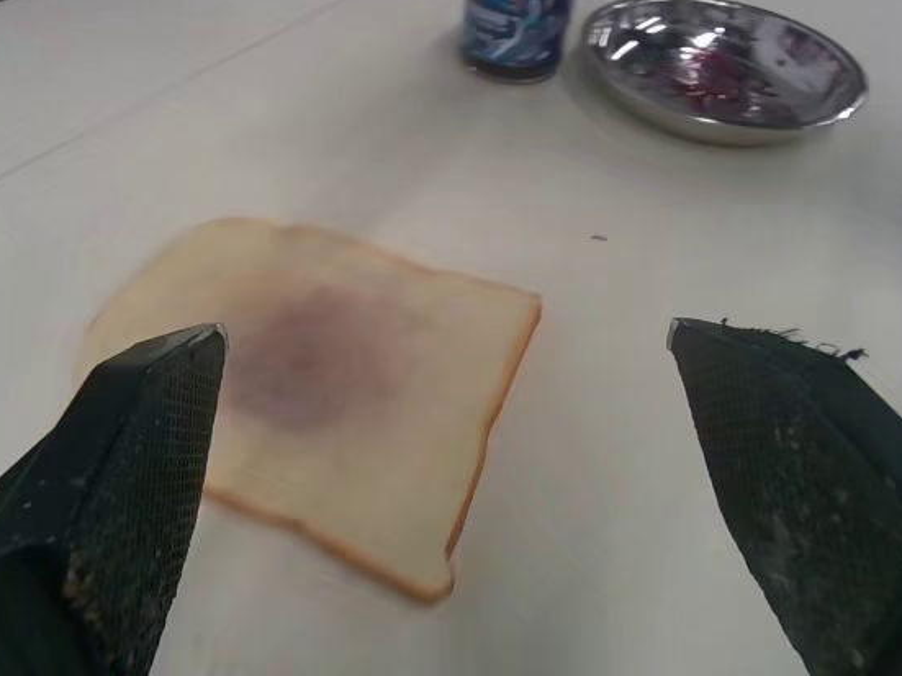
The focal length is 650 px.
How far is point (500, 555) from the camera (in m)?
0.18
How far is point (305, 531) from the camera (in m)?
0.18
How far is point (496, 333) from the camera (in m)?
0.22
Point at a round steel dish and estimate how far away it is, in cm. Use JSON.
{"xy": [719, 71], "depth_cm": 35.1}
